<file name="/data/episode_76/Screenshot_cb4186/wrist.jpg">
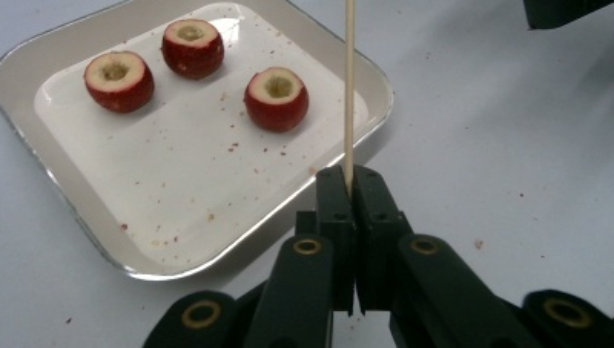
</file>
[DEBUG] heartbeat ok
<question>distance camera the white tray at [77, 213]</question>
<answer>Its depth is about 0.123 metres.</answer>
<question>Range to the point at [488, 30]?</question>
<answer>Roughly 0.231 metres.</answer>
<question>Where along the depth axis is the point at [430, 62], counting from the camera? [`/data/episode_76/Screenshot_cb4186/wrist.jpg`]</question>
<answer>Maybe 0.209 metres.</answer>
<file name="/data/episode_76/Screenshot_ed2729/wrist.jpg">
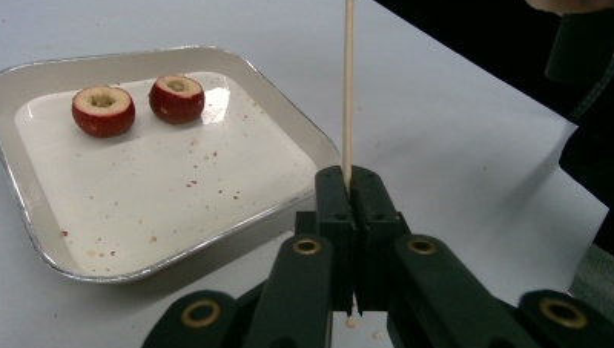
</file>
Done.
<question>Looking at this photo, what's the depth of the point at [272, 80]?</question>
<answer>0.275 metres, roughly.</answer>
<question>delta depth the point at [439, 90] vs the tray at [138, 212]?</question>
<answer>About 0.189 metres further away.</answer>
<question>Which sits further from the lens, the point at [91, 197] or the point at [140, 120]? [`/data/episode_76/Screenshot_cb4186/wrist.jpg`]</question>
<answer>The point at [140, 120], by depth.</answer>
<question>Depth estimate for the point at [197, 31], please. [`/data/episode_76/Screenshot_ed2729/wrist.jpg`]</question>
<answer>0.298 metres or so.</answer>
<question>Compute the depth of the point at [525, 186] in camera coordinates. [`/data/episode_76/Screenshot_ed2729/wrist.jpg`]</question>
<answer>Somewhere near 0.262 metres.</answer>
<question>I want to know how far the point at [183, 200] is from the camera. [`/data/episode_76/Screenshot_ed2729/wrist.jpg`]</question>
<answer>About 0.169 metres from the camera.</answer>
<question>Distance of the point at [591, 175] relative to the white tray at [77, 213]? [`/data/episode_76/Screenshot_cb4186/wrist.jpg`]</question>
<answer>Around 0.243 metres, point to point.</answer>
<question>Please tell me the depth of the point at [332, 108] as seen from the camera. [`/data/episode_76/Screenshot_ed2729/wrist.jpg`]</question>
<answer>About 0.269 metres.</answer>
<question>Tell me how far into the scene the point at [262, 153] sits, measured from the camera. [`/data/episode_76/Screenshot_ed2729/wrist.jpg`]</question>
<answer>Close to 0.206 metres.</answer>
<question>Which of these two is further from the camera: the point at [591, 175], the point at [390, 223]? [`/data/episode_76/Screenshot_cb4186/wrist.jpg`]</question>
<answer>It would be the point at [591, 175].</answer>
